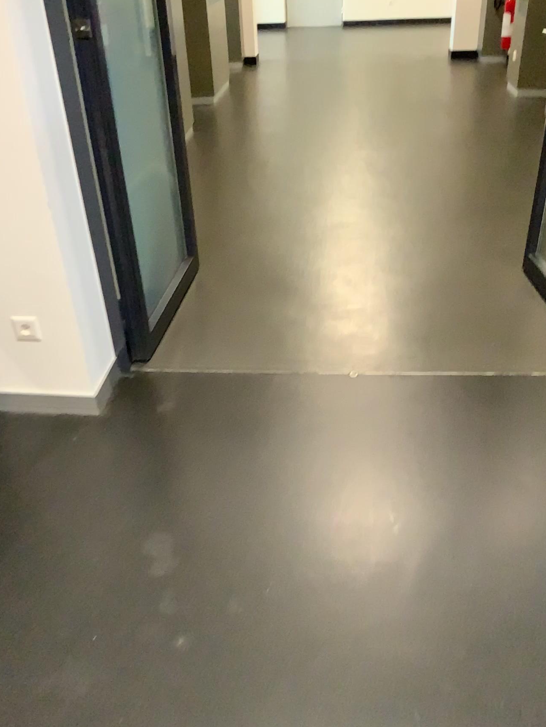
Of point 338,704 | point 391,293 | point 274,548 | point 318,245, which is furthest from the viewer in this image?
point 318,245

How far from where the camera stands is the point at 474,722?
1413mm

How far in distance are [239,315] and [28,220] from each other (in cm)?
111

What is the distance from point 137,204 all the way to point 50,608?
1787 millimetres

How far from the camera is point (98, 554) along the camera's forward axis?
1871 mm

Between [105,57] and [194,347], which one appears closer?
[105,57]

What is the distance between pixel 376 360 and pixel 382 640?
124 centimetres

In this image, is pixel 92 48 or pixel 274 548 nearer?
pixel 274 548

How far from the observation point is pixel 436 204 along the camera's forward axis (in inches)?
160

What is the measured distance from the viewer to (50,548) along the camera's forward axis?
6.23 feet

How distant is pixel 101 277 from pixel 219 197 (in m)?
2.05

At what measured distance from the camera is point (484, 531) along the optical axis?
1.86m

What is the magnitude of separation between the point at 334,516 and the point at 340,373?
75cm

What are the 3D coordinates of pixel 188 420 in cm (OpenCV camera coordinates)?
(-30, 20, 238)

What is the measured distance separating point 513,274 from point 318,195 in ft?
5.02

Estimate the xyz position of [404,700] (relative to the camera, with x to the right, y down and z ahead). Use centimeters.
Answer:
(29, 73, 146)

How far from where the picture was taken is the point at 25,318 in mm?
2293

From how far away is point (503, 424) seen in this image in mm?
2254

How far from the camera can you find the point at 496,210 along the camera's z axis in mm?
3930

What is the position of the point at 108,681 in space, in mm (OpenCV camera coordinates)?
(-374, 724, 1544)

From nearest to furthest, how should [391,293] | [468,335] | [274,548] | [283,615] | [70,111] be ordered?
[283,615] → [274,548] → [70,111] → [468,335] → [391,293]

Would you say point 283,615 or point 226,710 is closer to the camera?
point 226,710

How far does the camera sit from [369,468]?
2110 mm
